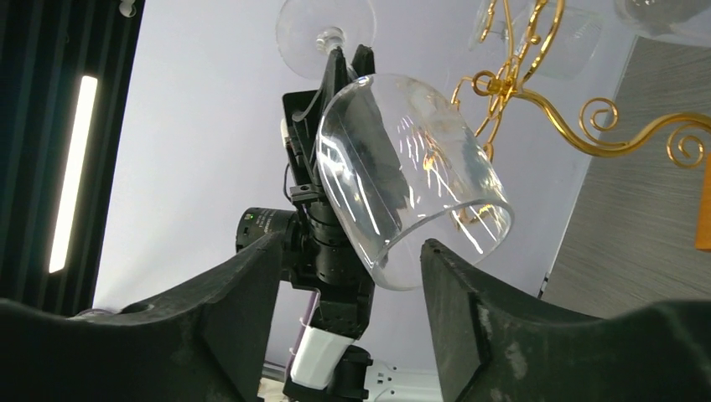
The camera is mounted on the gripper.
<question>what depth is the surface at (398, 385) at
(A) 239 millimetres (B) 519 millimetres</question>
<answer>(B) 519 millimetres</answer>
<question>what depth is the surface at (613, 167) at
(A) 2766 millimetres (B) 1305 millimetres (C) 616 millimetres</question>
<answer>(C) 616 millimetres</answer>
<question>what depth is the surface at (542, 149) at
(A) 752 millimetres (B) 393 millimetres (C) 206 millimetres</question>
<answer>(A) 752 millimetres</answer>
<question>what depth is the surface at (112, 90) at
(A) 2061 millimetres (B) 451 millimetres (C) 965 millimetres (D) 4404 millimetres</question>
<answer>(A) 2061 millimetres</answer>
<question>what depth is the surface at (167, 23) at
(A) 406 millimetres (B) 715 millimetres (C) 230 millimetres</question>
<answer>(B) 715 millimetres</answer>
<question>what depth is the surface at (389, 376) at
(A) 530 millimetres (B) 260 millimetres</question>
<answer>(A) 530 millimetres</answer>
